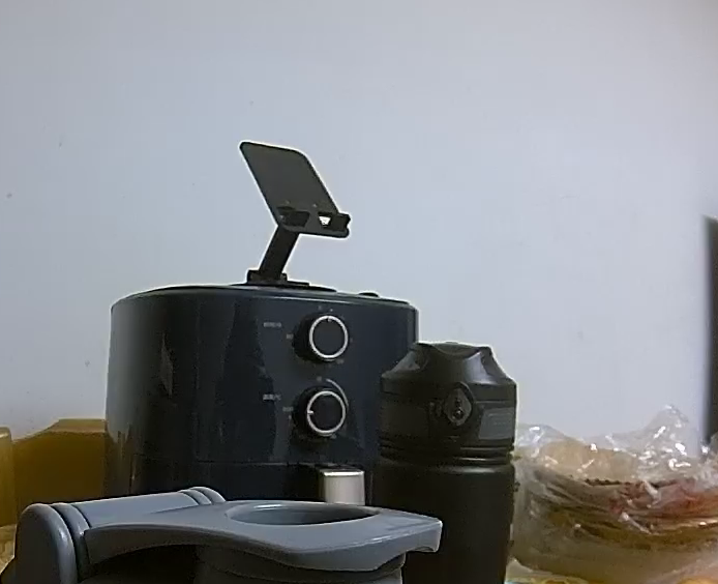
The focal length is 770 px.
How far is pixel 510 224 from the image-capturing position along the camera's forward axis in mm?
1260

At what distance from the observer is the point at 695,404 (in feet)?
4.850

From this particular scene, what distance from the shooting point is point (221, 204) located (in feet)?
3.376

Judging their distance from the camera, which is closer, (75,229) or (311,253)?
(75,229)

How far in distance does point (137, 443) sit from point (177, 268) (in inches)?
17.38

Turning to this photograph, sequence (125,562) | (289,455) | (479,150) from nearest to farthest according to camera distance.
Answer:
(125,562) < (289,455) < (479,150)

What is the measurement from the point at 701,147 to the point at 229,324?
134.7 centimetres

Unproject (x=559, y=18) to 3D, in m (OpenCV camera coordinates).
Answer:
(0.393, -0.524, 1.370)

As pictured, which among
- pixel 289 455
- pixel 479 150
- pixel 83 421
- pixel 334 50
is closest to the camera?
pixel 289 455

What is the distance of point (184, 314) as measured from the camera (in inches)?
22.27

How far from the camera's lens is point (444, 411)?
1.160 ft

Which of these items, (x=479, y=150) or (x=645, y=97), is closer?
(x=479, y=150)

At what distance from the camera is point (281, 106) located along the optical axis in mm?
1084

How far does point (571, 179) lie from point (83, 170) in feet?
2.714

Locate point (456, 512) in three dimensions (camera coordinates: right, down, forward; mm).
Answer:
(48, 101, 353)

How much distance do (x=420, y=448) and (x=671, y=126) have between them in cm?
137.1

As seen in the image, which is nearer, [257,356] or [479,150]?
[257,356]

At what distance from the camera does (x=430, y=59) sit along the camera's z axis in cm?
121.7

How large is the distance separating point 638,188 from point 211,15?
2.787ft

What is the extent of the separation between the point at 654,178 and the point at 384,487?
1.274 meters

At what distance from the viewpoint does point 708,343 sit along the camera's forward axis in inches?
59.26

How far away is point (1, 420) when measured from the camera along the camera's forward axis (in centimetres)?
86.7

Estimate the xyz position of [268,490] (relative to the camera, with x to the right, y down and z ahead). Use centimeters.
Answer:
(-6.6, 14.5, 55.3)
